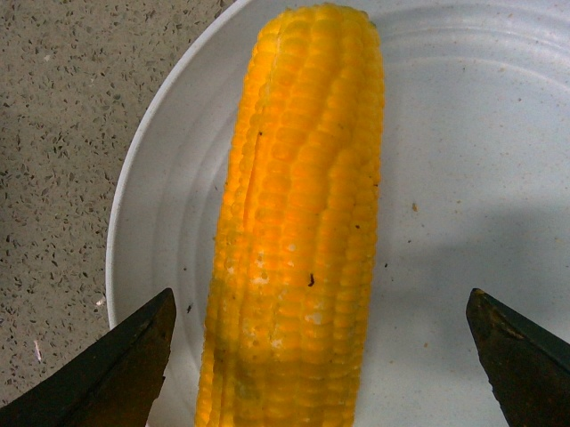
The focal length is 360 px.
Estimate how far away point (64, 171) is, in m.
0.154
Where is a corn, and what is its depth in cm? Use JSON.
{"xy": [289, 297], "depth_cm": 8.9}
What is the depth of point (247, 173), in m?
0.094
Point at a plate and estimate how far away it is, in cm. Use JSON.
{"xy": [474, 215], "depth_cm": 12.5}
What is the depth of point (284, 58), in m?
0.091
